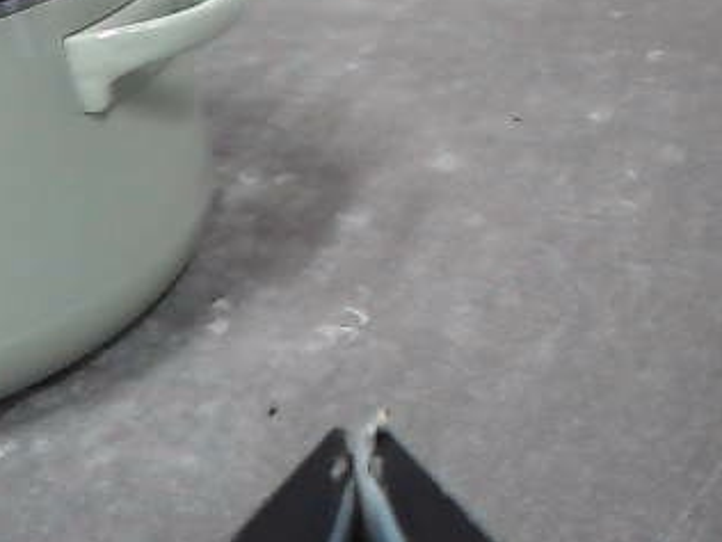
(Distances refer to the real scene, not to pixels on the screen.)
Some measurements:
Question: The spot at 58,305 to the spot at 131,449, how far?
Answer: Around 52 millimeters.

Question: The spot at 165,97 to the spot at 714,142, how far?
Answer: Around 264 millimeters.

Question: The spot at 650,5 to the spot at 117,282, how far?
Answer: Around 429 millimeters.

Question: How much extra depth does the spot at 202,193 have over the spot at 131,449?
Answer: The spot at 202,193 is 66 millimeters farther back.

Question: The spot at 58,305 and the spot at 714,142: how much farther off is the second one?
Answer: That's about 150 millimeters.

